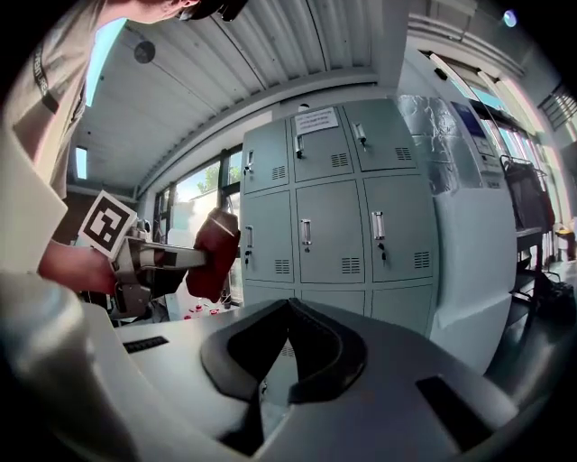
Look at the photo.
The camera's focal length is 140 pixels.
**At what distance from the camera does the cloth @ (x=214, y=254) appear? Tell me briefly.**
7.5 in.

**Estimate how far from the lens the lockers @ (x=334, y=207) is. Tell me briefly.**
Roughly 21.1 in.

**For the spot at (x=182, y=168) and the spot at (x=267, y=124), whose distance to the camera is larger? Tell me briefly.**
The spot at (x=182, y=168) is deeper.

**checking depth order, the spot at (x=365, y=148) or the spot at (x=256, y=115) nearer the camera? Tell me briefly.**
I'd say the spot at (x=365, y=148).

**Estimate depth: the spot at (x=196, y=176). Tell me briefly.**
That's 79.4 in.

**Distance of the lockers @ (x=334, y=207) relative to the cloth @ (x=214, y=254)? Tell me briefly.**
Roughly 18.7 in.

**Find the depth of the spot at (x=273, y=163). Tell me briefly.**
Maybe 25.5 in.

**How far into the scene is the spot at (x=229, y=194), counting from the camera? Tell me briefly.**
66.5 in, roughly.

